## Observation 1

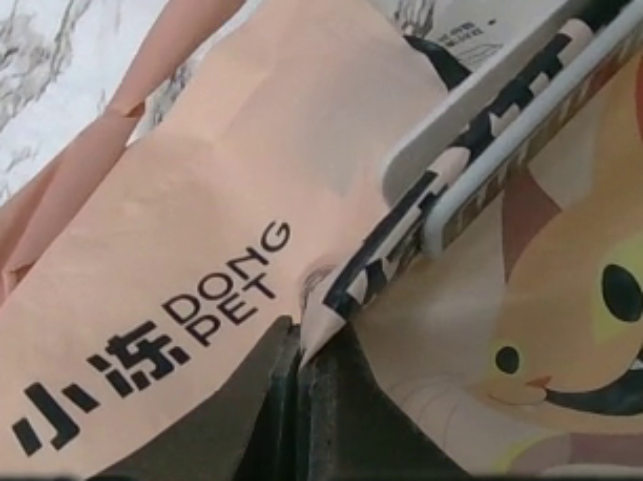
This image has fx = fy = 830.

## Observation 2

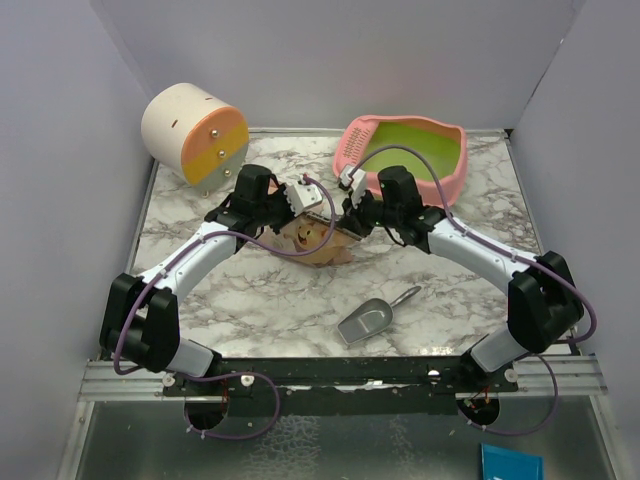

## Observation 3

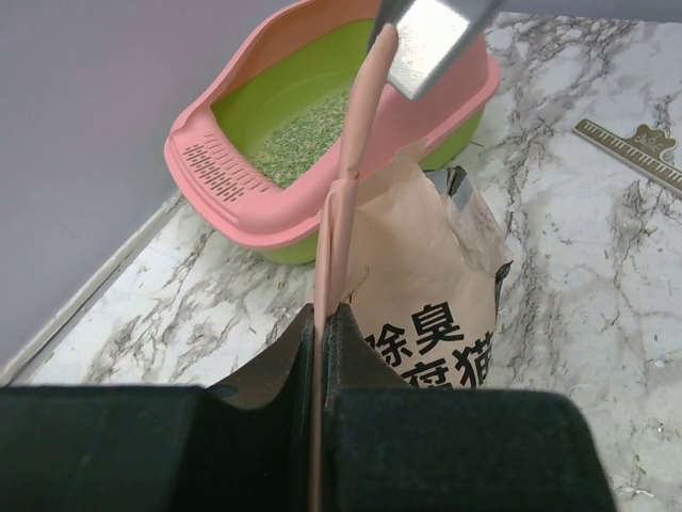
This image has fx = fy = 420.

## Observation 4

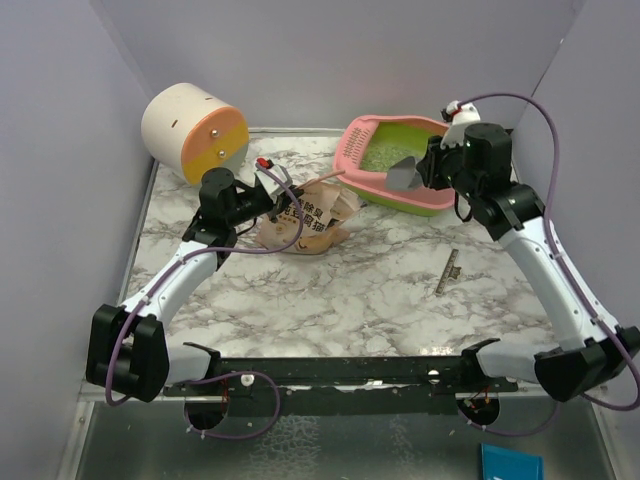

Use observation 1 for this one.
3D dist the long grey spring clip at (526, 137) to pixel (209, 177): 0.07 metres.
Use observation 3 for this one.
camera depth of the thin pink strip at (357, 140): 0.14 metres.
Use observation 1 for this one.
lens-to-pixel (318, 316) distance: 0.12 metres.
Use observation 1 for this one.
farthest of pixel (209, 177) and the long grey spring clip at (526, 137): Pixel (209, 177).
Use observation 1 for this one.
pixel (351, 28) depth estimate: 0.17 metres.
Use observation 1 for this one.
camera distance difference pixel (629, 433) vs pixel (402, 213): 0.05 metres.
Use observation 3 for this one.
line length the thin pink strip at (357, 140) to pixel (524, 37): 0.60 metres.
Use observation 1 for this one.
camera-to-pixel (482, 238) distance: 0.15 metres.
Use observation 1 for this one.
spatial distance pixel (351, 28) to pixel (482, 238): 0.06 metres.
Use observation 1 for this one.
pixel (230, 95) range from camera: 0.18 metres.
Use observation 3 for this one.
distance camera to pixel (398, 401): 0.03 metres.
